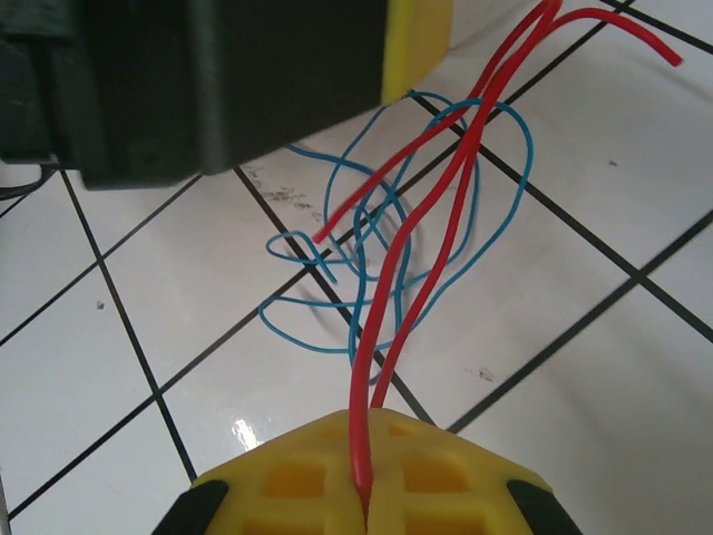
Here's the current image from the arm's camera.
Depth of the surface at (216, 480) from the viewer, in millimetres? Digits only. 65
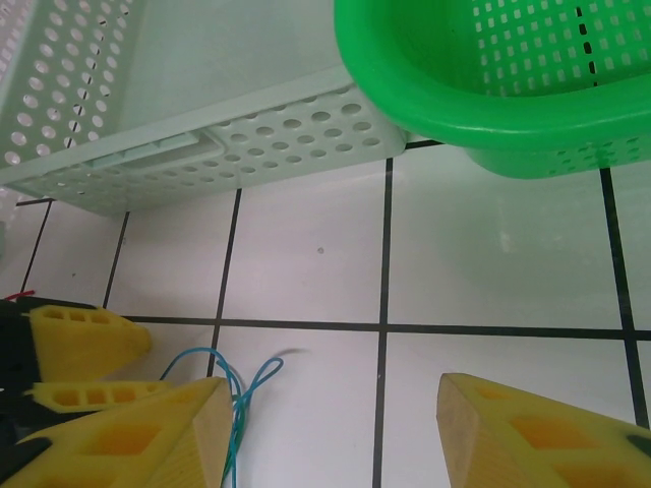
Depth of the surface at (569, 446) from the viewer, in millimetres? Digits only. 67
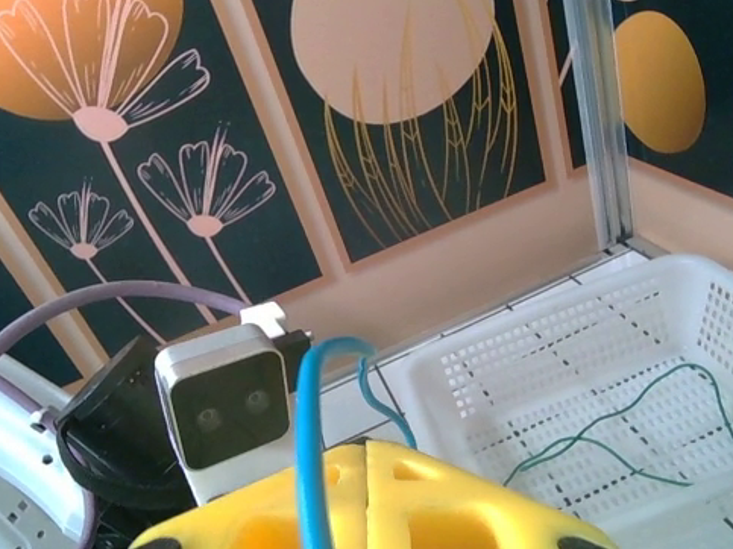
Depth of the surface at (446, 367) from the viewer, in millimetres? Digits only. 654
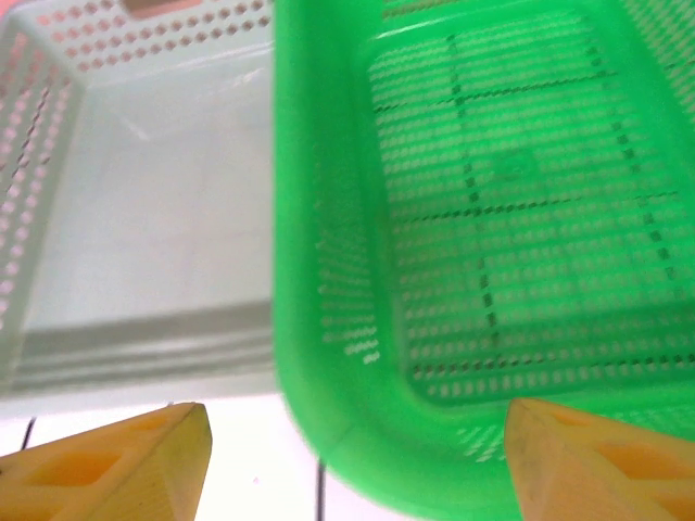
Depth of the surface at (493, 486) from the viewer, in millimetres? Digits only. 132
